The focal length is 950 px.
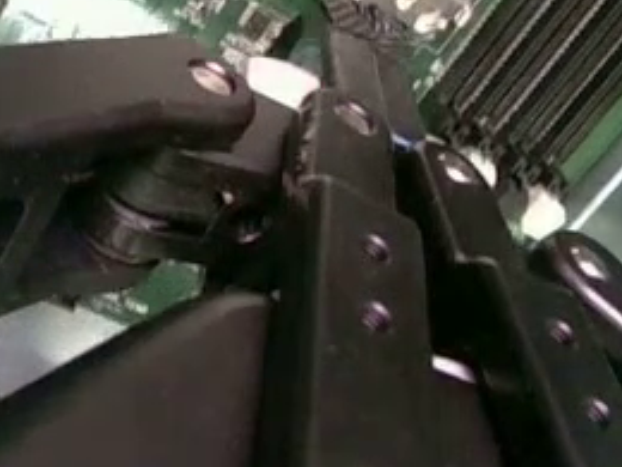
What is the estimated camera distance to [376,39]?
0.152 m

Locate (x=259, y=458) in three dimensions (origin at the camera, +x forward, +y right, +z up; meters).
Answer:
(0.072, -0.004, -0.016)

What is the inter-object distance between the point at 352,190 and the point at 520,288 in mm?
20

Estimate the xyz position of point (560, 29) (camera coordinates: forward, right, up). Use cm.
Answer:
(20.6, 5.5, 4.5)

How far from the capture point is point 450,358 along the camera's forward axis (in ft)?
0.336

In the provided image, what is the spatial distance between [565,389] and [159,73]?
0.181ft

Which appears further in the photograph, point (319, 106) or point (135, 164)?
point (319, 106)

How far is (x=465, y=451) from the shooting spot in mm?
87

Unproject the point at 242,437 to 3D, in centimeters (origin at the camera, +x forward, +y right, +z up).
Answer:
(7.5, -0.5, -1.5)

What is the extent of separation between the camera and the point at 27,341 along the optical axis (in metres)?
0.256

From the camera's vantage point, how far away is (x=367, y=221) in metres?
0.098

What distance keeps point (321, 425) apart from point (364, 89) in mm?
78

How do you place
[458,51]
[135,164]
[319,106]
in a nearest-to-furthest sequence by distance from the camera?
[135,164]
[319,106]
[458,51]

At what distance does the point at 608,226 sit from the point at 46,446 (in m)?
0.179

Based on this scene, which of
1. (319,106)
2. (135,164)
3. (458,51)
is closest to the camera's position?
(135,164)

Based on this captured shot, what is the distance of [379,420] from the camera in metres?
0.074

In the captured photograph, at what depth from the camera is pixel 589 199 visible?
8.99 inches

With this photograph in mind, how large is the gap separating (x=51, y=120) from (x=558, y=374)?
53 millimetres

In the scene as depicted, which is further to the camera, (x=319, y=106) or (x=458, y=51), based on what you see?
(x=458, y=51)

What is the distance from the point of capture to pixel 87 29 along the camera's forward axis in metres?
0.196

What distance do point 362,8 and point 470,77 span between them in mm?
60

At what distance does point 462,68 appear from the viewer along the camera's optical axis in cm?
20.8
